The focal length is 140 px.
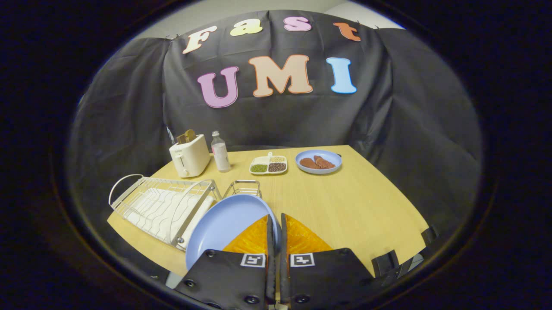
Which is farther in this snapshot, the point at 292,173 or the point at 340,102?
the point at 340,102

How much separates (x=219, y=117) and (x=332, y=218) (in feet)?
2.836

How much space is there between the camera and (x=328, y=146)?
0.737 m

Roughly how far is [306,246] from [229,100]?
2.943 ft

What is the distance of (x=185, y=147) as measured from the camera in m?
0.478

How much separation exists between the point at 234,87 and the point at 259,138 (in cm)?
40.6

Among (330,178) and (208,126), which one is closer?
(330,178)

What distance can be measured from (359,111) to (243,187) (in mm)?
769

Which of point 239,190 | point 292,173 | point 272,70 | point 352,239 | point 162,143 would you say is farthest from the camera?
point 162,143

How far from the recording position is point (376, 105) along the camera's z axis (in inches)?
25.65

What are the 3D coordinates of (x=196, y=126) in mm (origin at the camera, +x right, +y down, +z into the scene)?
(-572, -275, 843)

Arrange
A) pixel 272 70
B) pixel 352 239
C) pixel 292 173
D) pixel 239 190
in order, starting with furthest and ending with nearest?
pixel 272 70
pixel 292 173
pixel 239 190
pixel 352 239

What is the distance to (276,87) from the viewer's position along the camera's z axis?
27.80 inches

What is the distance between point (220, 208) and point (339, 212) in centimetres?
29.2

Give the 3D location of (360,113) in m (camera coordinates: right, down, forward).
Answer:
(0.485, -0.326, 0.698)

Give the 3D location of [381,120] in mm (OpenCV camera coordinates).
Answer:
(638, -287, 671)

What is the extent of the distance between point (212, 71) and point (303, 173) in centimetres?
90.0

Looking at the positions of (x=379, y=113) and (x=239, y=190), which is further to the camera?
(x=379, y=113)

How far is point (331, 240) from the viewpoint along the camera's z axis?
10.11 inches

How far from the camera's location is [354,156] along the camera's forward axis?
588mm

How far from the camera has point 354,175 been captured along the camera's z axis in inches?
18.19

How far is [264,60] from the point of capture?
0.623 m

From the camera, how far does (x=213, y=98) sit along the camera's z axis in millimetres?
753
